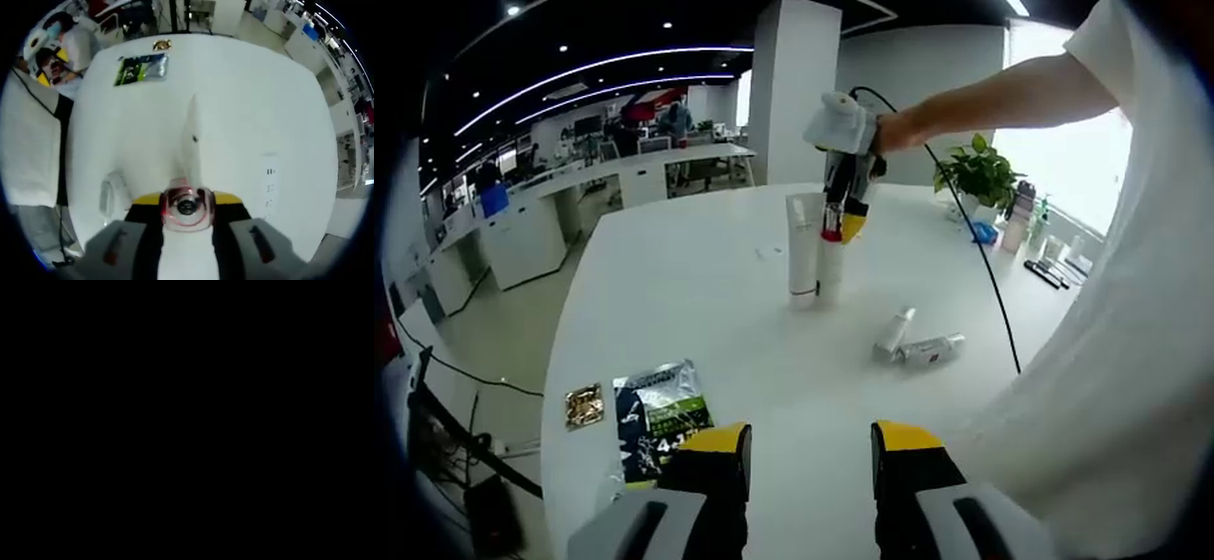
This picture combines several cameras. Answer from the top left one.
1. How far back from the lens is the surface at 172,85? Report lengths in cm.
Approx. 28.7 centimeters
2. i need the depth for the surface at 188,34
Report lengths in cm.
Approx. 33.9 centimeters
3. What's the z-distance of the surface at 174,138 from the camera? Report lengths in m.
Approx. 0.261 meters
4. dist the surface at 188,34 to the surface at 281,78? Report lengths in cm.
Approx. 38.7 centimeters
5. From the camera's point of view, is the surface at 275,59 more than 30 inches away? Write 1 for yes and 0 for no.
0
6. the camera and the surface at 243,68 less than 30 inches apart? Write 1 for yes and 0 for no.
1
